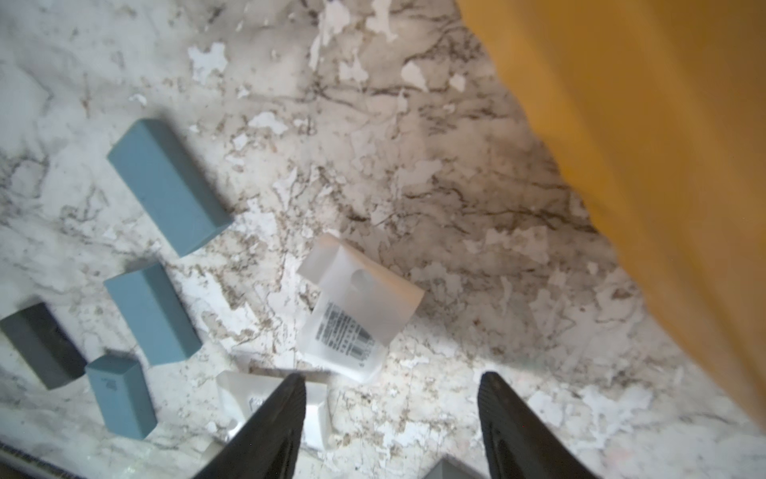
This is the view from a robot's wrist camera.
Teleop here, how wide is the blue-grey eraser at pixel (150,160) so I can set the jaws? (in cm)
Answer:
2.5
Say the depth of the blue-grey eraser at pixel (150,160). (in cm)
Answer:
9.8
